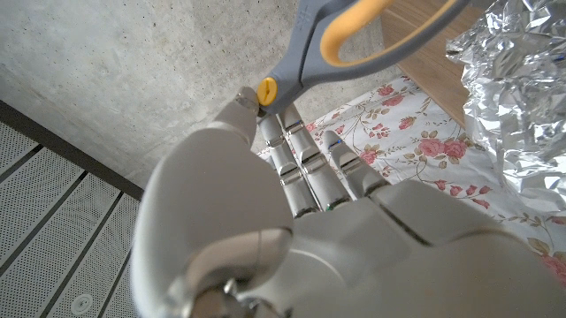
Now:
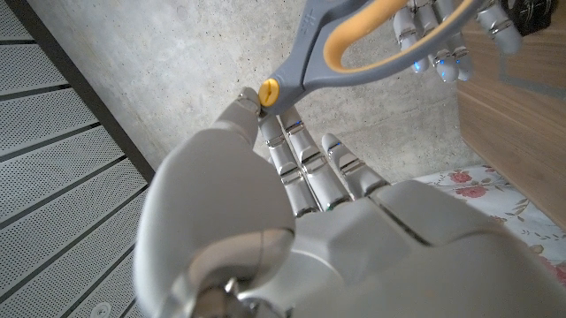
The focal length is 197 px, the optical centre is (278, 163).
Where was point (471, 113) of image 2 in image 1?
[390, 27]
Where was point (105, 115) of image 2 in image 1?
out of view
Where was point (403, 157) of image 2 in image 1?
[341, 83]
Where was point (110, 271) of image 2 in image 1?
[75, 266]
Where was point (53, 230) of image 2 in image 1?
out of view
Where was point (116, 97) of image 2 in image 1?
out of view
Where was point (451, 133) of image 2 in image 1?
[377, 51]
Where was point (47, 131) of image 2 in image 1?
out of view
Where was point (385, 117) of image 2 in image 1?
hidden
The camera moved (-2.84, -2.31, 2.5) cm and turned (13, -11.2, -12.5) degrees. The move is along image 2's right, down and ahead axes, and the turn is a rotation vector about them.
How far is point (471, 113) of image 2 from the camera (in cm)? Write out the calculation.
Same point in image 1: (390, 27)
Lens distortion: small, but non-square pixels can throw off triangulation
Estimated depth ≈ 60.9 cm
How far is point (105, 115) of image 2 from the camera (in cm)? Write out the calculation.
Same point in image 1: out of view, so can't triangulate
Estimated depth ≈ 110.2 cm
